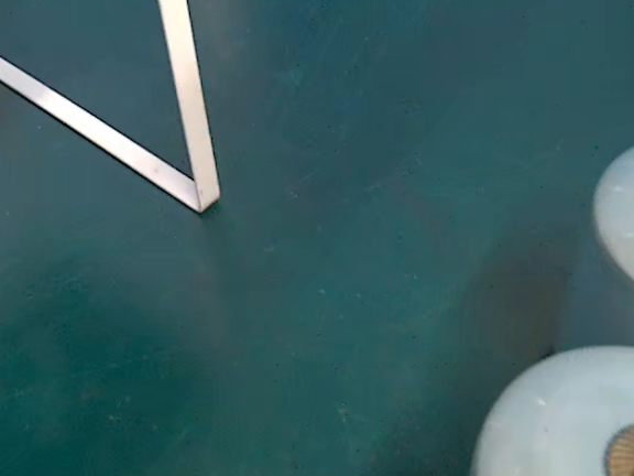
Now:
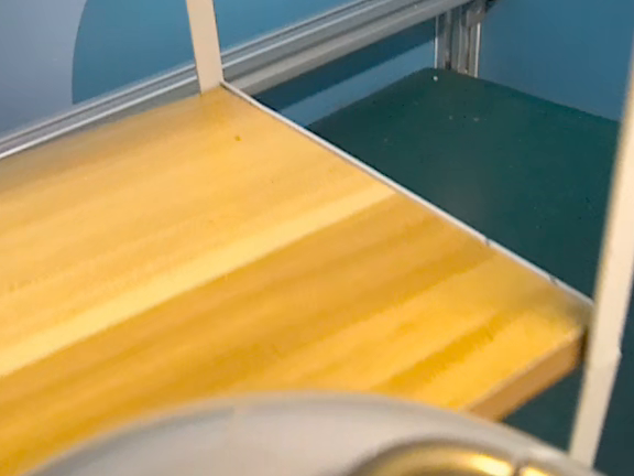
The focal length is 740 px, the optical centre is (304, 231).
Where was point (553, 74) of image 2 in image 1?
out of view
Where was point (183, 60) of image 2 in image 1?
out of view
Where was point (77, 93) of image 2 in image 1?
out of view
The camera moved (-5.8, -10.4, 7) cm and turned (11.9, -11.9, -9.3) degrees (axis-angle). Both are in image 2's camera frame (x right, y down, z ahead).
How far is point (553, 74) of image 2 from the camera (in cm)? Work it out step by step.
Same point in image 1: out of view, so can't triangulate
Depth ≈ 71.4 cm
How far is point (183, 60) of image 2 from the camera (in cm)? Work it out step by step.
Same point in image 1: out of view, so can't triangulate
Depth ≈ 57.1 cm
